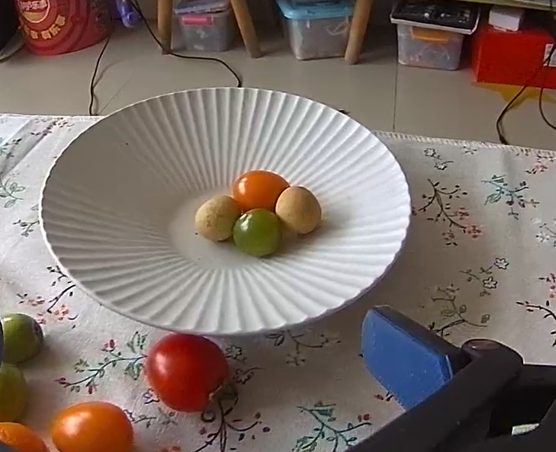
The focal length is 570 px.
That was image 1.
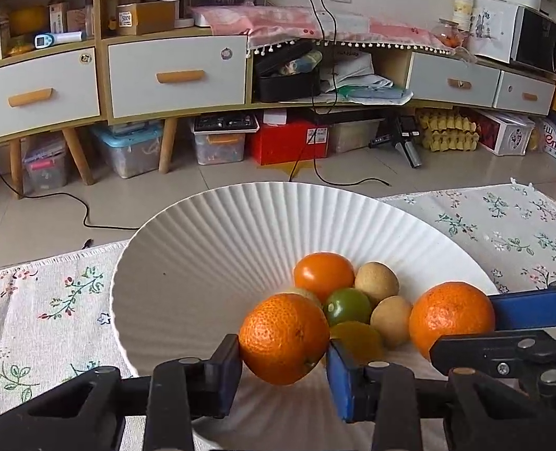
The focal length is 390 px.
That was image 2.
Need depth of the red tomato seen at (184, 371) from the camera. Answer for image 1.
The depth is 0.242 meters.
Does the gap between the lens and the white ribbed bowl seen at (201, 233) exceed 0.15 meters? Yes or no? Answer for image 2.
Yes.
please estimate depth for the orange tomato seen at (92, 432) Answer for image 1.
About 0.218 meters from the camera.
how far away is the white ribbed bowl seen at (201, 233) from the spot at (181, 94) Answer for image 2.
Roughly 0.825 meters in a straight line.
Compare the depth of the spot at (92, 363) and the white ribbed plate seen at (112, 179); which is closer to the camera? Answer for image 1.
The spot at (92, 363) sits closer.
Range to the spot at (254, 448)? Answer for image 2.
About 0.111 meters from the camera.
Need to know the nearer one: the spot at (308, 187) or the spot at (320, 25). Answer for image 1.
The spot at (308, 187) is nearer.
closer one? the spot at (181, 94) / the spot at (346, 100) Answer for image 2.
That would be the spot at (181, 94).
